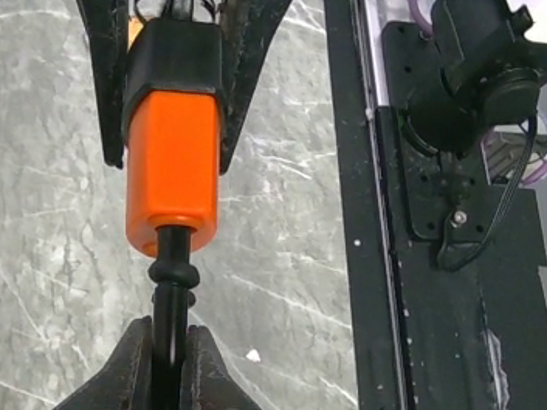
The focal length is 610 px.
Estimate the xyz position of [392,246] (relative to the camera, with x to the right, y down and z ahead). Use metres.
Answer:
(0.089, 0.033, 0.472)

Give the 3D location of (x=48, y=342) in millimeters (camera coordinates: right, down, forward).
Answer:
(-146, 89, 375)

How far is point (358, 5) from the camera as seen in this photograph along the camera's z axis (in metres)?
0.566

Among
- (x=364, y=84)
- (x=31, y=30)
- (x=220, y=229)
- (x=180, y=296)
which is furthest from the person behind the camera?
(x=364, y=84)

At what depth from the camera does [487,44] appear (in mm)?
390

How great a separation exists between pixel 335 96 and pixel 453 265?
16.6 cm

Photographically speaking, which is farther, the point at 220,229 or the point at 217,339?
the point at 220,229

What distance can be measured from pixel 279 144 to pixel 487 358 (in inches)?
8.65

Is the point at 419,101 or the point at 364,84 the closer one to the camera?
the point at 419,101

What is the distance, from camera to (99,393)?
92mm

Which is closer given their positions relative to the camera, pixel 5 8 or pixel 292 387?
pixel 292 387

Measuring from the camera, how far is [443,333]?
44.7 centimetres

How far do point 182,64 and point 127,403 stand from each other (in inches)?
2.79

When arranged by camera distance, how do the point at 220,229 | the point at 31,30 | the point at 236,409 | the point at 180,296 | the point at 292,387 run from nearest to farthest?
the point at 236,409 < the point at 180,296 < the point at 292,387 < the point at 220,229 < the point at 31,30

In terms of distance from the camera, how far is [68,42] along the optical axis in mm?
472

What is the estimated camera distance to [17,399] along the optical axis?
0.355 metres

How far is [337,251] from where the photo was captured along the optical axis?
45.5cm

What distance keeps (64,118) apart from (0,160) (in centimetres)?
5.7

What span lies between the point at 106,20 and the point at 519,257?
0.428 meters

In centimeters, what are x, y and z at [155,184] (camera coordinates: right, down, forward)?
(-2.3, -0.4, 11.9)

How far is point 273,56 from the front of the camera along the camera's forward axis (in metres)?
0.515

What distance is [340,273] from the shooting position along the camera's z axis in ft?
1.472

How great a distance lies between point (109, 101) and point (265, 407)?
297 mm
